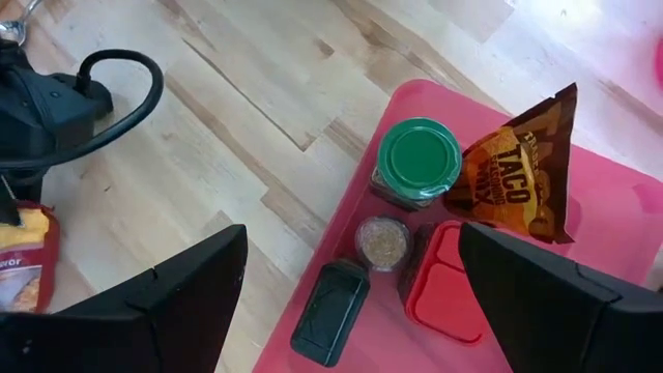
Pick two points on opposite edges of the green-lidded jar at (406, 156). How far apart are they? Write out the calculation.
Actual span ≈ 4.5 cm
Edges: (379, 145), (456, 179)
Span in the image = √((456 - 379)² + (179 - 145)²) = 84 px
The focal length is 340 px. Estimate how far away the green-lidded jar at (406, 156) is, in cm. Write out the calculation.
Depth = focal length · actual span / span in the image = 340 · 4.5 / 84 = 18.2 cm
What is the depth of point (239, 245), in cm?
9.7
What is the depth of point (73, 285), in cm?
30.6
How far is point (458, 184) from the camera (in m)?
0.269
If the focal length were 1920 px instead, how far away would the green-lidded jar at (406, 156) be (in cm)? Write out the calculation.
Depth = focal length · actual span / span in the image = 1920 · 4.5 / 84 = 102.9 cm
